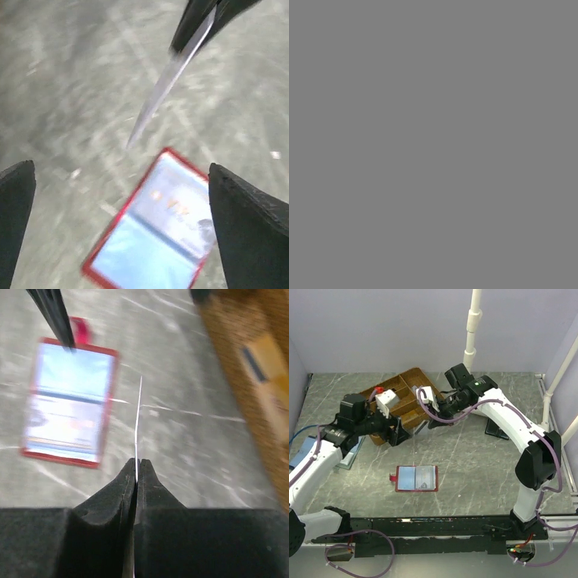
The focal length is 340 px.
<question>Give me the range from the camera to point column 115, row 259.</question>
<answer>342 mm.</answer>
<question>Let me know the depth of point column 207, row 201.</question>
<answer>383 mm.</answer>
<question>I'd like the distance from the camera to point column 109, row 60.</question>
<answer>392 mm.</answer>
<question>What's the range from the camera to point column 0, row 56?</question>
<answer>359 mm.</answer>
<question>camera to point column 182, row 104 distance pls</question>
<answer>404 mm.</answer>
